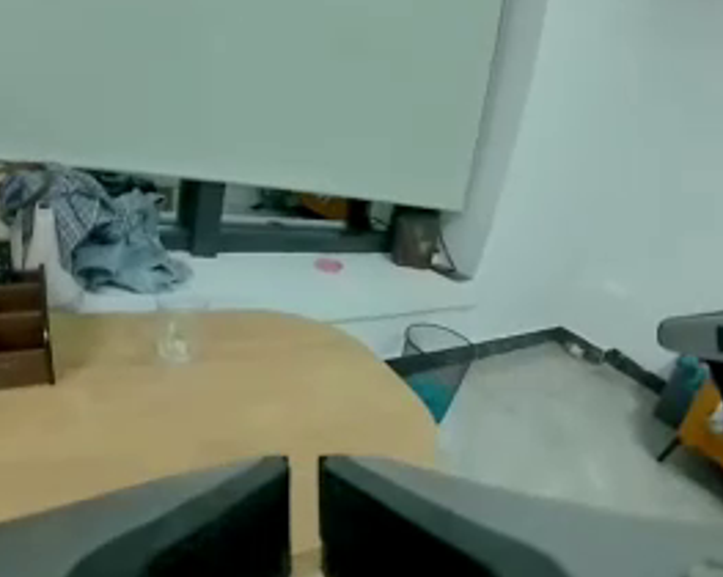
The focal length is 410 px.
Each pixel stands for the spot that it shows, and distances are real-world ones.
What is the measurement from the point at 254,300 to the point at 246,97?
52.5 centimetres

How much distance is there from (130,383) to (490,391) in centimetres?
137.3

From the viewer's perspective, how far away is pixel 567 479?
1.247 meters

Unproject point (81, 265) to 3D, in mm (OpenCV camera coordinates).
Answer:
(-557, -37, 707)

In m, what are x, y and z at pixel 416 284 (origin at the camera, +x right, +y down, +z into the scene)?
(0.185, -0.013, 1.401)

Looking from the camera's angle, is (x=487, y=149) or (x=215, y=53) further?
(x=487, y=149)

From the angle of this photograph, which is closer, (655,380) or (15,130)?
(15,130)

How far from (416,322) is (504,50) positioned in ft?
3.186

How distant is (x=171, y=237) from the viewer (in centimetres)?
108.7

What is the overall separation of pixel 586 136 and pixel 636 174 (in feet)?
1.714

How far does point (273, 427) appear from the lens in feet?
1.733

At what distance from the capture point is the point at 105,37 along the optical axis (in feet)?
2.333

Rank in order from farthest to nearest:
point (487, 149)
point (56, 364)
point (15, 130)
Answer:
point (487, 149) → point (15, 130) → point (56, 364)

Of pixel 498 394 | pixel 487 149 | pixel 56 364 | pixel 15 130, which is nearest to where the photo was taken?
pixel 56 364

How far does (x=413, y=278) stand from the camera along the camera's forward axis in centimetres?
143.0

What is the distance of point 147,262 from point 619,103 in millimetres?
1917

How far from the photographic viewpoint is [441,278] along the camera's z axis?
1.485 metres

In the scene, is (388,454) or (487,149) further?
(487,149)

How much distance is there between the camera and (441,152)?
133.1cm

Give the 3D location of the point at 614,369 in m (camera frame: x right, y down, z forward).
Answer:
(1.301, 0.430, 2.032)

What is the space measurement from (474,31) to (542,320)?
1348 mm

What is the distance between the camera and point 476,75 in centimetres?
126.6

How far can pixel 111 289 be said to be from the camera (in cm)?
79.7
